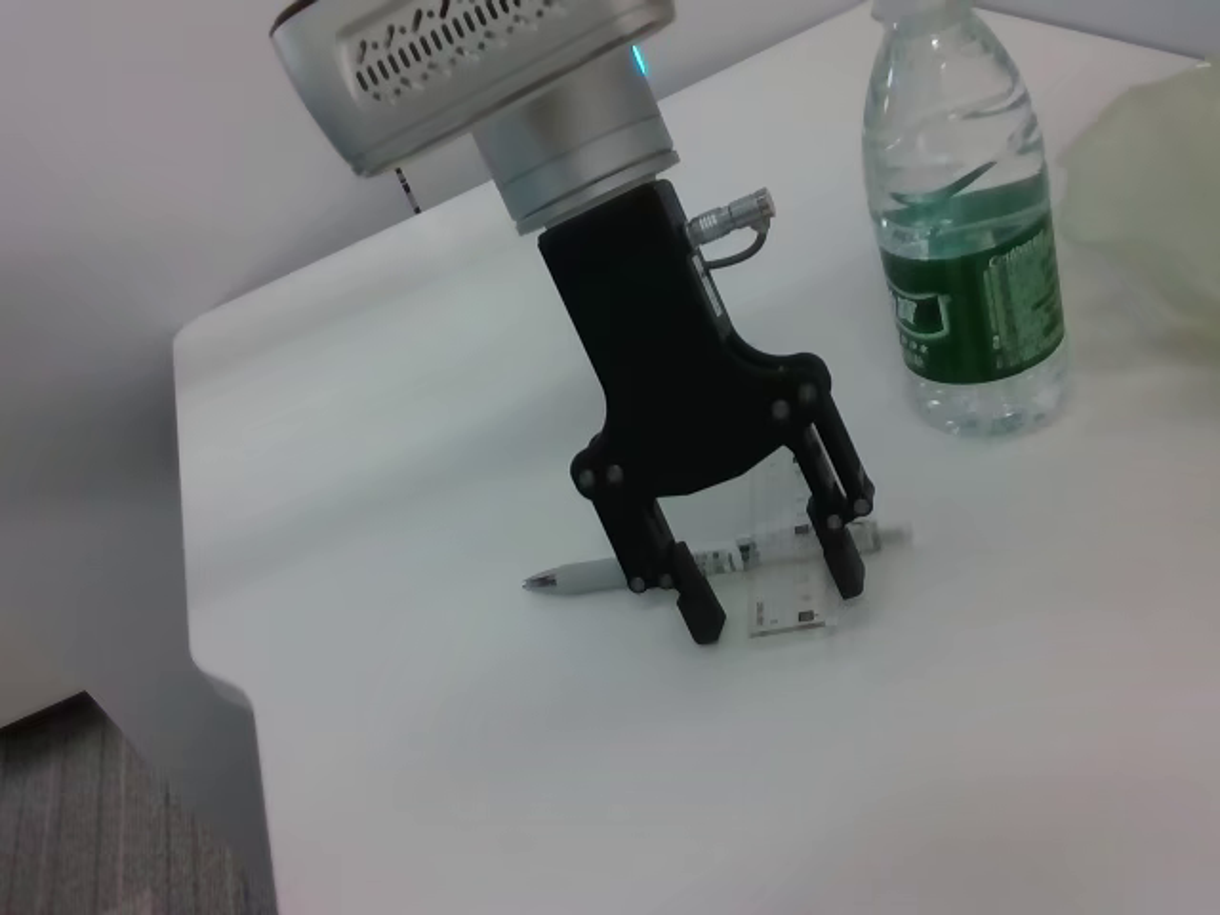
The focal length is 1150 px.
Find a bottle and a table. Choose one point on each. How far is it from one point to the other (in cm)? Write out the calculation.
Bottle: pixel (965, 231), depth ≈ 38.7 cm
Table: pixel (479, 761), depth ≈ 39.4 cm
Difference in the image plane ≈ 24.2 cm
Depth difference = 39.4 - 38.7 = 0.7 cm
Distance = √(difference in the image plane² + depth difference²) = √(24.2² + 0.7²) = 24.2 cm
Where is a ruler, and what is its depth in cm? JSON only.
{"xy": [793, 610], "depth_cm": 40.2}
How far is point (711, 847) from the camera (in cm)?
33.8
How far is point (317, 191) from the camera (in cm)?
82.5
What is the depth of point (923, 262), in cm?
39.9
